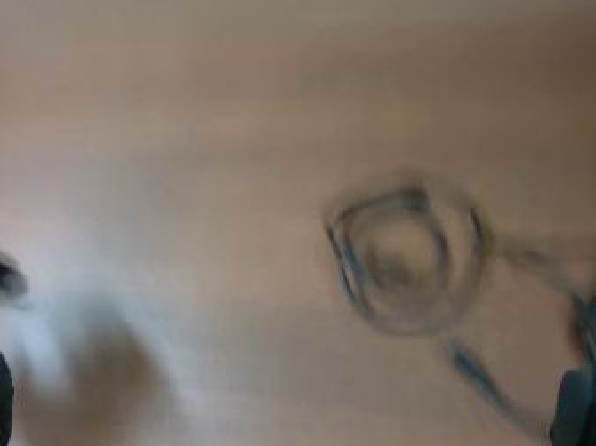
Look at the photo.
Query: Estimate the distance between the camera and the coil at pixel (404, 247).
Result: I'd estimate 21.0 inches.
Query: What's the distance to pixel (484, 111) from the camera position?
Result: I'd say 23.7 inches.
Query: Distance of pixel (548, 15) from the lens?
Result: The depth is 26.0 inches.
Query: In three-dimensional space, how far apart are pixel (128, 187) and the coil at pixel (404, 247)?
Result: roughly 12.5 inches
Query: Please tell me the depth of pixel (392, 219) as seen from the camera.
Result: 21.8 inches.
